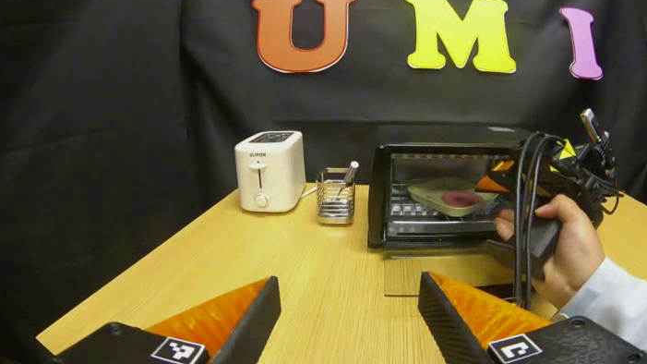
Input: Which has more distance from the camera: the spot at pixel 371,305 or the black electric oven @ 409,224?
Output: the black electric oven @ 409,224
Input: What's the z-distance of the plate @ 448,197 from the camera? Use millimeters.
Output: 496 mm
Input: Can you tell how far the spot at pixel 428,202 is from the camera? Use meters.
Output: 0.496 m
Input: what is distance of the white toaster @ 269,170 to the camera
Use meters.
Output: 0.567 m
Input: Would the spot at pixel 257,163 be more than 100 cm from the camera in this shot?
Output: no
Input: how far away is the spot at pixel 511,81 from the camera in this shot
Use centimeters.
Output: 66.3 cm
